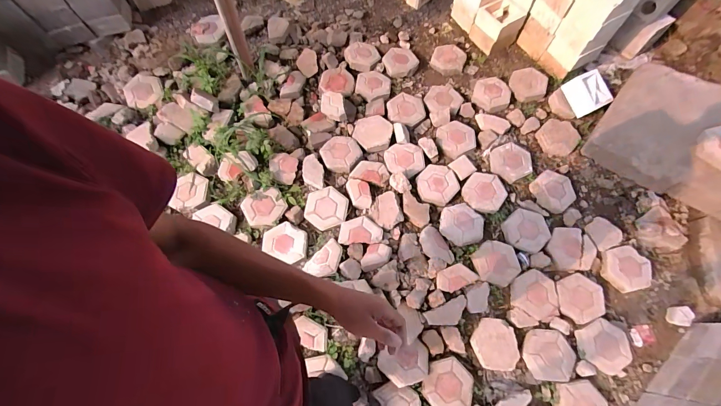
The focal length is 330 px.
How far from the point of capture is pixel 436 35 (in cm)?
225.1

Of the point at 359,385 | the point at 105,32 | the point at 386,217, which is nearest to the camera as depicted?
the point at 359,385

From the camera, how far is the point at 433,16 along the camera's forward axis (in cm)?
225.3

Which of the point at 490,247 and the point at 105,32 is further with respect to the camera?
the point at 105,32

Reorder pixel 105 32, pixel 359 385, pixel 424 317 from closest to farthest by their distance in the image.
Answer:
pixel 359 385
pixel 424 317
pixel 105 32

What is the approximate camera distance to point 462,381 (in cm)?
134.1

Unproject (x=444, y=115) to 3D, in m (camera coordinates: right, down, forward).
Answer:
(0.463, -0.485, 1.813)

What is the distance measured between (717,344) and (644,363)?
258 mm

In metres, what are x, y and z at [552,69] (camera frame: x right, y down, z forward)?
(1.168, -0.813, 2.003)

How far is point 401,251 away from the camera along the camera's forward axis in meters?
1.537

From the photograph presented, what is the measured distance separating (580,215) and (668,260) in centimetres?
45.7

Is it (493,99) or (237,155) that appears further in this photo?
(493,99)

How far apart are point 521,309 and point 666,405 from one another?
0.576m

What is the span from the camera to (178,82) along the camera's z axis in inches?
70.22

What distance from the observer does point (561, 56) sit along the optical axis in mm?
1877

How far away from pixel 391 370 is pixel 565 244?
102.4cm

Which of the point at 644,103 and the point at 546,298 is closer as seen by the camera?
the point at 546,298

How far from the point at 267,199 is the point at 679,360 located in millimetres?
1924

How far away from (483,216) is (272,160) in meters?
1.096

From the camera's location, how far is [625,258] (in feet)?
5.069

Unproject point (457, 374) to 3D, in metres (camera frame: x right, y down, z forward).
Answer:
(0.398, 0.702, 1.345)

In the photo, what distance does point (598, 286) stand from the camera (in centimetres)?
151.2

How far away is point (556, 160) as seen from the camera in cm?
178.5
